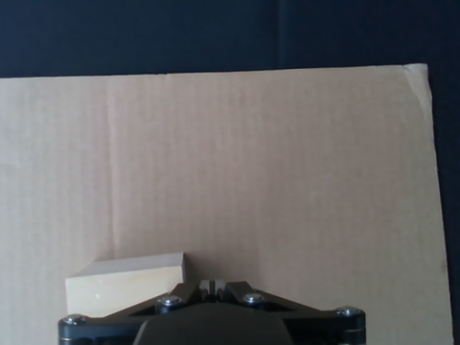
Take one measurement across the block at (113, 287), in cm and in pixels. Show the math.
Actual size: about 6.1 cm
Edges: (66, 293), (184, 279)
Size in pixels = sqrt((184 - 66)^2 + (293 - 279)^2) = 119 px
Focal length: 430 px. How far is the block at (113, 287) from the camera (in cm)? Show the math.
Distance = focal length * actual size / size in pixels = 430 * 6.1 / 119 = 22.0 cm
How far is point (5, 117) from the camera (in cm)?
28.8
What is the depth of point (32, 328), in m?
0.278
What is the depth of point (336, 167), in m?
0.301
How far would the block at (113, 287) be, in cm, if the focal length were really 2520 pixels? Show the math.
Distance = focal length * actual size / size in pixels = 2520 * 6.1 / 119 = 129.2 cm
